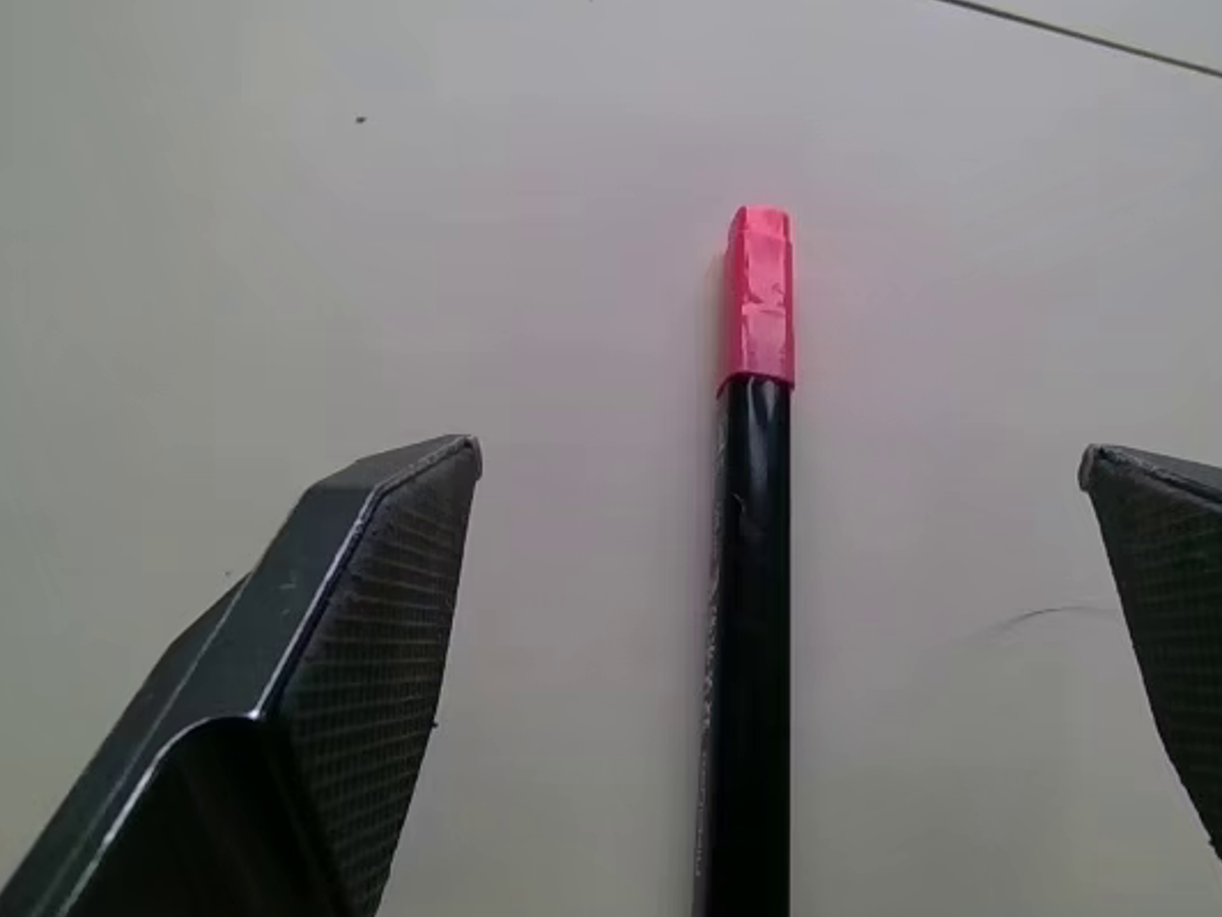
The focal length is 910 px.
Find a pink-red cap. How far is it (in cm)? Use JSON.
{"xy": [754, 302], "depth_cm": 13.7}
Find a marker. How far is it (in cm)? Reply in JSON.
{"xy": [749, 633], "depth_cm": 11.6}
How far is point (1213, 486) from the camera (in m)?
0.078
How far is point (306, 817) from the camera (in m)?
0.061
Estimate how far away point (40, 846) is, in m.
0.052
